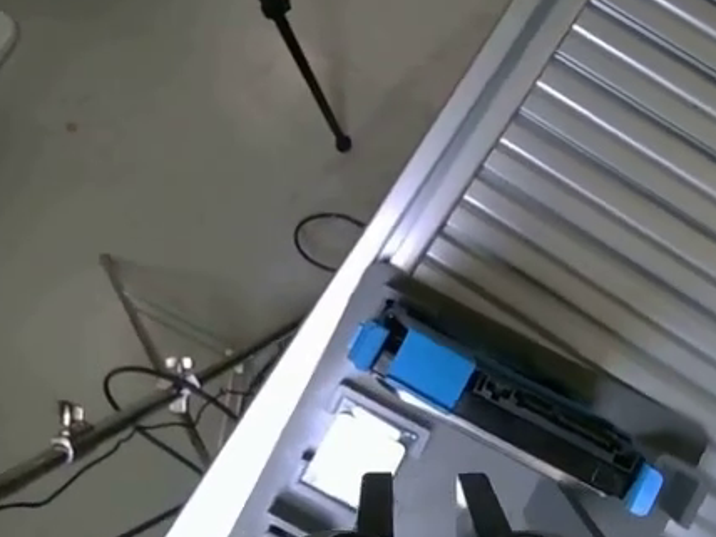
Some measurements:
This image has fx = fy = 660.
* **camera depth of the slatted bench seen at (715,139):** 15 inches
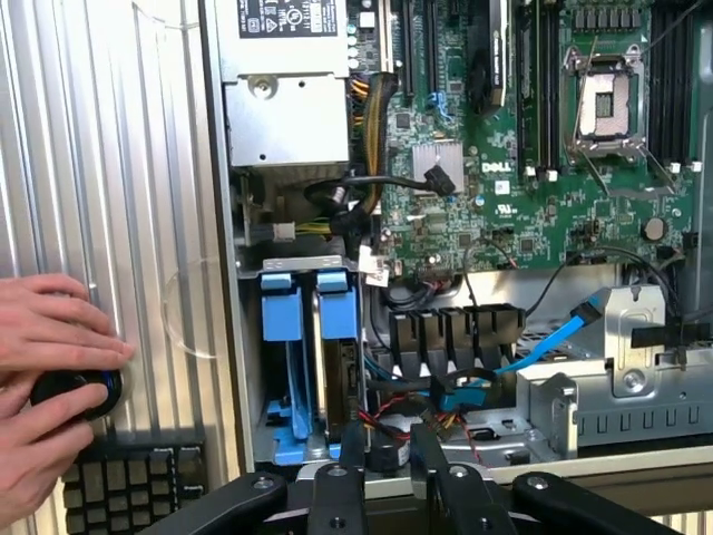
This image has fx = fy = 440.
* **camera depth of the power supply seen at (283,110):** 9 inches
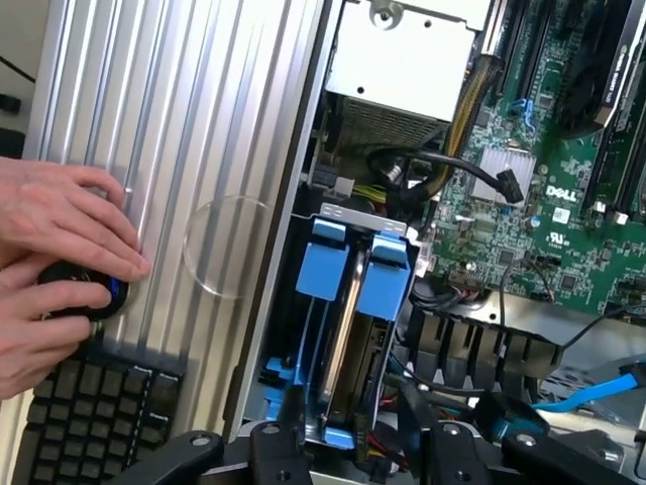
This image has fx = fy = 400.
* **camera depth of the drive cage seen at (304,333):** 9 inches
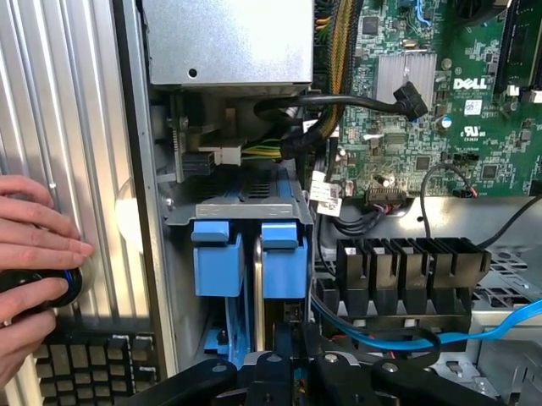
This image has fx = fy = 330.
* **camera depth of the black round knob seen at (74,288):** 12 inches
